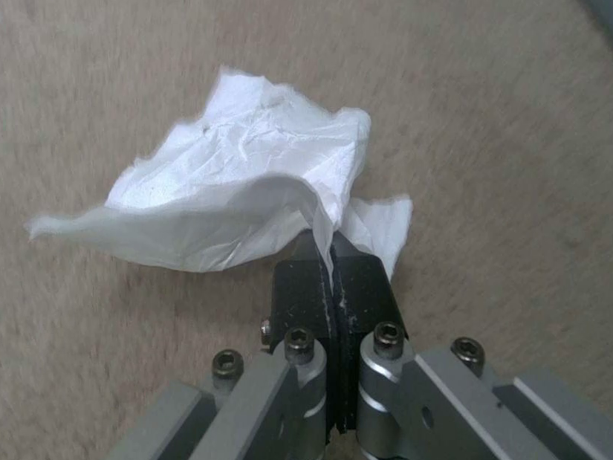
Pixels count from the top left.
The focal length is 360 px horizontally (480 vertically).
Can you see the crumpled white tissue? Yep.
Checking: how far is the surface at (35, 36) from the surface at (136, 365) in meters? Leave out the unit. 0.182
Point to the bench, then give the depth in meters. Not found.
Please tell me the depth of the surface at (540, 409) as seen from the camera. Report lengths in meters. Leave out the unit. 0.073
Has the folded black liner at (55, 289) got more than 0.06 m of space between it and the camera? Not in frame.
